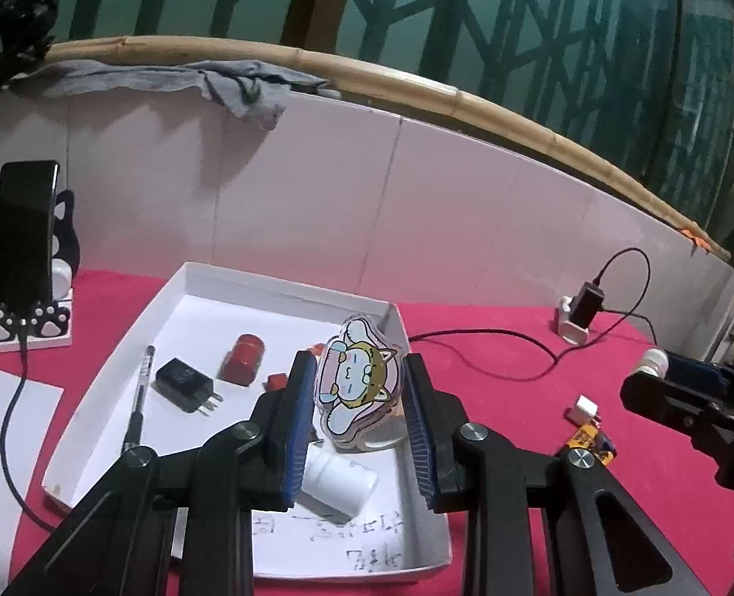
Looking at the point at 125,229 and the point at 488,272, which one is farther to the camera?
the point at 488,272

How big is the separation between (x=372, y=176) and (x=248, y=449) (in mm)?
387

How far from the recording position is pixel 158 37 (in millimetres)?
275

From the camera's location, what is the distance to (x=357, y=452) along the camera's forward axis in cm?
27.6

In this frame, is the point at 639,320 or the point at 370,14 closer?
the point at 370,14

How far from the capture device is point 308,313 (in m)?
0.416

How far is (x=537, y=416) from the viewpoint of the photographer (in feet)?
1.210

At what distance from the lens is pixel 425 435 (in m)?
0.082

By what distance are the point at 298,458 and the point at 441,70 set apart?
2.260 ft

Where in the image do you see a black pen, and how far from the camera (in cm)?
[138,399], 24.2 cm

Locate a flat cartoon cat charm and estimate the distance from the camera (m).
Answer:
(356, 385), 0.113 m

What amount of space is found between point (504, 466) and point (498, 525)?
0.017 m

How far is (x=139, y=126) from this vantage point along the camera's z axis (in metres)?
0.301

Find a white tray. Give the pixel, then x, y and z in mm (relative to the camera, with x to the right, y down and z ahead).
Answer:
(268, 286), at (-111, -13, 398)

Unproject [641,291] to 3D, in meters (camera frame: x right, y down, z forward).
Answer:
(0.727, -0.006, 0.762)

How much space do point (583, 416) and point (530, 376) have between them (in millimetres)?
95

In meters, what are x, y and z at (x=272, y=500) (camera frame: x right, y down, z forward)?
(-0.020, 0.044, 0.067)

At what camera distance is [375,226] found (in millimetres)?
452

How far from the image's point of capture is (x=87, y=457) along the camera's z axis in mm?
182

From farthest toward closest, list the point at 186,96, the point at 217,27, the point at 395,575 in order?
the point at 217,27
the point at 186,96
the point at 395,575
